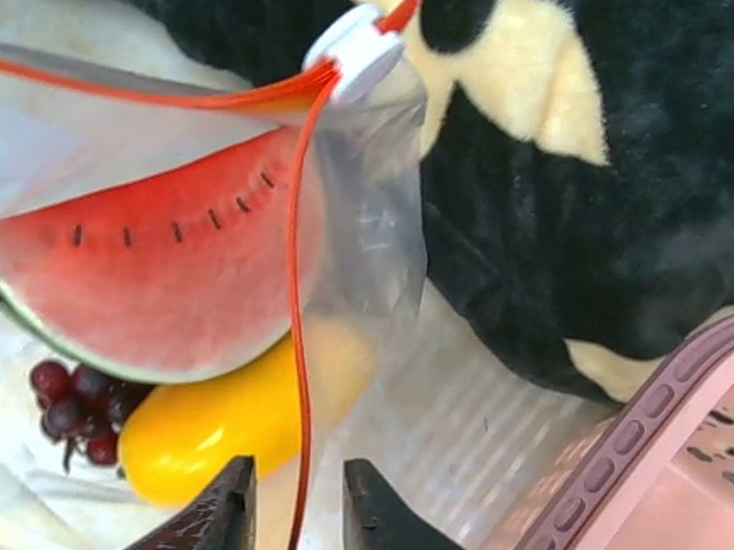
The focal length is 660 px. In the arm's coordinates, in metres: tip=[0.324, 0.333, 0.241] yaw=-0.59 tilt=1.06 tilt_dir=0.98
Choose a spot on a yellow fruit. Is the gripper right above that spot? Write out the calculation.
Yellow fruit: pixel (179, 437)
Going straight down, the gripper lands at: (306, 483)
Offset right in the picture ~ -0.050 m
Offset up in the picture ~ 0.016 m
Picture right, in the arm's axes = (cos(yaw), sin(yaw)) = (cos(-0.59), sin(-0.59)) = (0.831, -0.556)
Picture up, in the arm's axes = (-sin(yaw), cos(yaw)) = (0.556, 0.831)
Move = offset right * picture right + offset up * picture up = -0.050 * (0.831, -0.556) + 0.016 * (0.556, 0.831) = (-0.033, 0.041) m
New position = tip + move = (0.324, 0.333) + (-0.033, 0.041) = (0.291, 0.374) m
Length of the move = sqrt((-0.033)**2 + 0.041**2) = 0.053 m
Lined up (within 0.02 m)? 0.053 >= 0.02, so no
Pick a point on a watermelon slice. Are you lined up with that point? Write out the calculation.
Watermelon slice: pixel (154, 277)
Going straight down, the gripper lands at: (306, 483)
Offset right in the picture ~ -0.054 m
Offset up in the picture ~ 0.070 m
Picture right, in the arm's axes = (cos(yaw), sin(yaw)) = (cos(-0.59), sin(-0.59)) = (0.831, -0.556)
Picture up, in the arm's axes = (-sin(yaw), cos(yaw)) = (0.556, 0.831)
Move = offset right * picture right + offset up * picture up = -0.054 * (0.831, -0.556) + 0.070 * (0.556, 0.831) = (-0.006, 0.088) m
New position = tip + move = (0.324, 0.333) + (-0.006, 0.088) = (0.318, 0.421) m
Length of the move = sqrt((-0.006)**2 + 0.088**2) = 0.088 m
Lined up (within 0.02 m)? 0.088 >= 0.02, so no
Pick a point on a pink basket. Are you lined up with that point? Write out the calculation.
Pink basket: pixel (719, 479)
Going straight down, the gripper lands at: (306, 483)
Offset right in the picture ~ 0.217 m
Offset up in the picture ~ 0.001 m
Picture right, in the arm's axes = (cos(yaw), sin(yaw)) = (cos(-0.59), sin(-0.59)) = (0.831, -0.556)
Picture up, in the arm's axes = (-sin(yaw), cos(yaw)) = (0.556, 0.831)
Move = offset right * picture right + offset up * picture up = 0.217 * (0.831, -0.556) + 0.001 * (0.556, 0.831) = (0.181, -0.120) m
New position = tip + move = (0.324, 0.333) + (0.181, -0.120) = (0.505, 0.213) m
Length of the move = sqrt(0.181**2 + (-0.120)**2) = 0.217 m
Lined up (within 0.02 m)? 0.217 >= 0.02, so no
